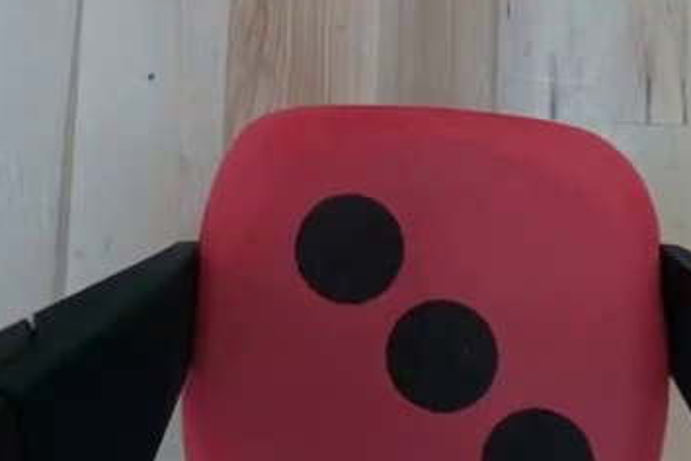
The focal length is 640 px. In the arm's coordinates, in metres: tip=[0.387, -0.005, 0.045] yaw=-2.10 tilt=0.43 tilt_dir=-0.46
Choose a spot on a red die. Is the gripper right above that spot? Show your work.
Red die: pixel (430, 370)
Where the gripper would land: (431, 267)
Error right in the image ≈ -0.001 m
Error up in the image ≈ -0.014 m
Image right, in the arm's axes = (cos(yaw), sin(yaw)) = (cos(-2.10), sin(-2.10)) = (-0.505, -0.863)
Image up, in the arm's axes = (-sin(yaw), cos(yaw)) = (0.863, -0.505)
Move = error right × image right + error up × image up = -0.001 × (-0.505, -0.863) + (-0.014) × (0.863, -0.505) = (-0.012, 0.008) m
Goal = tip + move = (0.387, -0.005) + (-0.012, 0.008) = (0.375, 0.003) m
Distance to move = √((-0.012)² + 0.008²) = 0.014 m
Lined up (within 0.02 m)? 0.014 < 0.02, so yes
